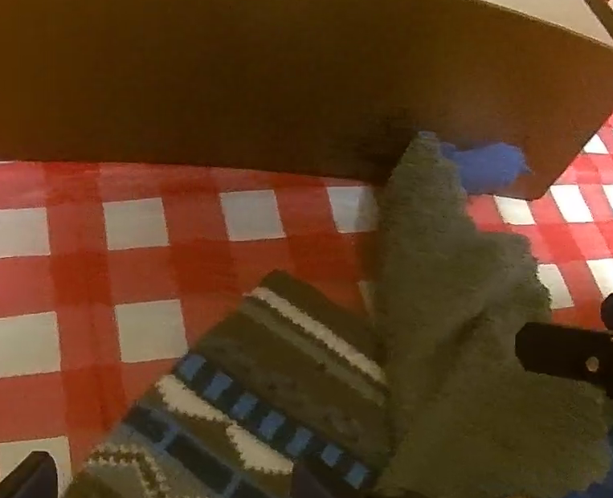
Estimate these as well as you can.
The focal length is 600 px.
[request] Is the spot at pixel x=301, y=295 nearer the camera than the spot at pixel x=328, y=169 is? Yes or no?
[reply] Yes
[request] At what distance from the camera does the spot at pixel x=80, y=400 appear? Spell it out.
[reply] Two hundred thirteen millimetres
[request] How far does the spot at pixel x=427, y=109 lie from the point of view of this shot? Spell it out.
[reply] Two hundred seventy-two millimetres
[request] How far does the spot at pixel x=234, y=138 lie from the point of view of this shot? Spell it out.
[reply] Two hundred seventy-six millimetres
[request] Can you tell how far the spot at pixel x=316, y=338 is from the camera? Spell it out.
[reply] Two hundred thirty-nine millimetres
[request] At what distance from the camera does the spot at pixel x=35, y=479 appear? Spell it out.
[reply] One hundred six millimetres
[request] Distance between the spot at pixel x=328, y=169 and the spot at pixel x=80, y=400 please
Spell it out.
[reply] One hundred sixty-six millimetres
